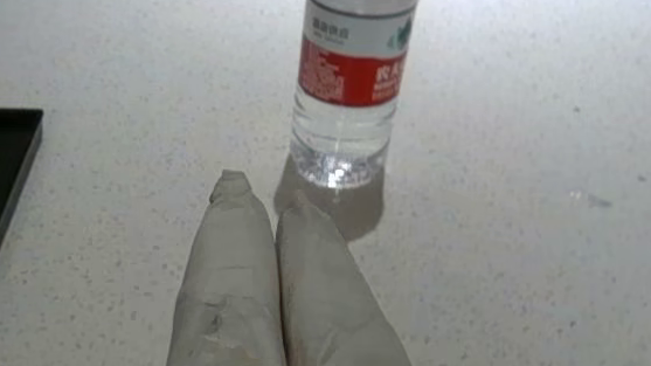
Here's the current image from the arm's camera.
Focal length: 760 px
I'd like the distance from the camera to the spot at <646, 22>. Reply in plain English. Looking through the camera, the spot at <646, 22> is about 70.8 centimetres away.
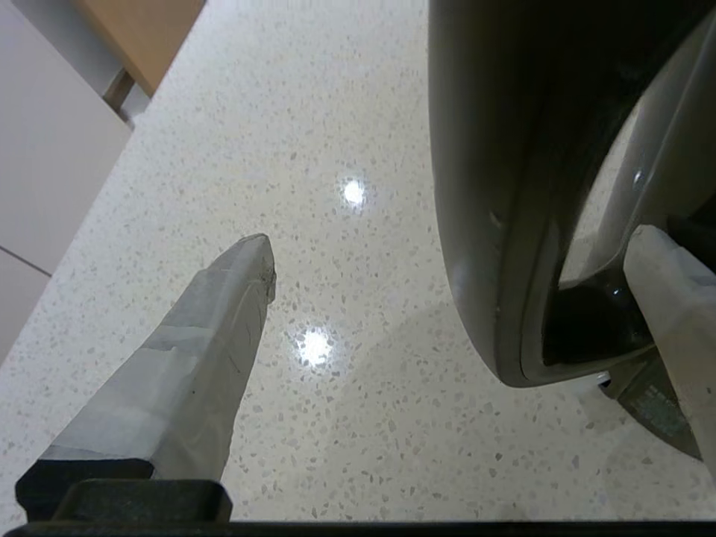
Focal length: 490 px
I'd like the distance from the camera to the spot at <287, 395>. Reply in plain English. Looking through the camera, the spot at <287, 395> is about 24.4 centimetres away.
